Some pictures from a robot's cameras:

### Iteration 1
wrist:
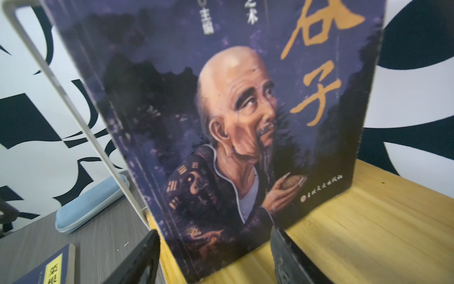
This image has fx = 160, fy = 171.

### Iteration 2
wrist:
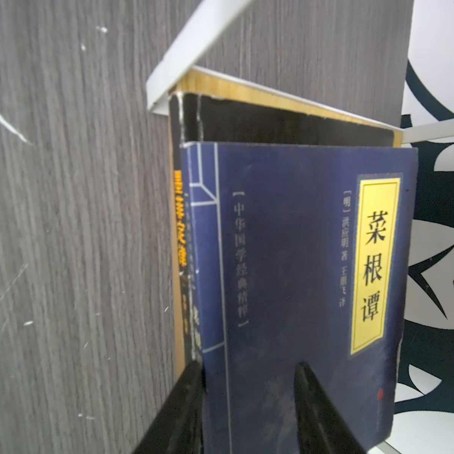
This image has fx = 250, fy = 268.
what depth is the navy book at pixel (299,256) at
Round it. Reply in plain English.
It's roughly 11 cm from the lens.

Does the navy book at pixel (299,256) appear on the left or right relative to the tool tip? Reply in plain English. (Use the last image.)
Hmm, right.

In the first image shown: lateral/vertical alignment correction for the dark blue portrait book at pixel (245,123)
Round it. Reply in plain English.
Move 2 cm right and 6 cm up to align with the dark blue portrait book at pixel (245,123).


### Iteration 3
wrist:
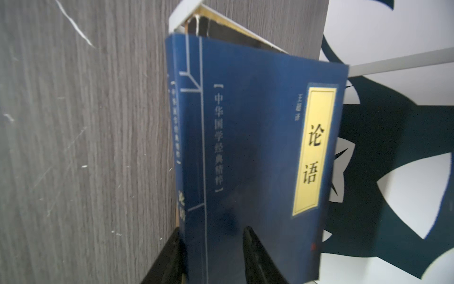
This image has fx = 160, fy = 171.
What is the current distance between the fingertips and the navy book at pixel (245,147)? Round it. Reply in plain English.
Around 5 cm, I'd say.


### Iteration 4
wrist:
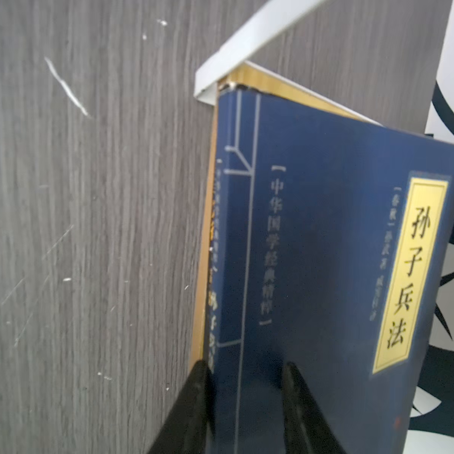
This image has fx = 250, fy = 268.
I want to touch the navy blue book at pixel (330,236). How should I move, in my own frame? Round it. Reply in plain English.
3 cm right, 4 cm up and 2 cm forward to reach the navy blue book at pixel (330,236).


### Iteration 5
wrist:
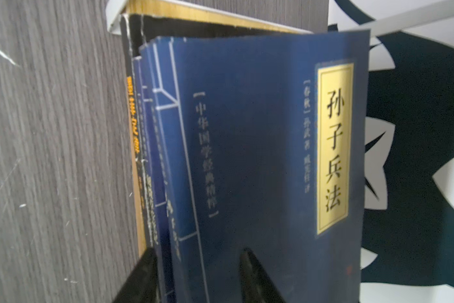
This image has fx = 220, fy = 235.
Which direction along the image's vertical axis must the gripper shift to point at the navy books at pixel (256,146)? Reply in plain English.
Up, in the image.

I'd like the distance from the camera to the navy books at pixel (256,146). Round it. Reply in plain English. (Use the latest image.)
That's 10 cm.

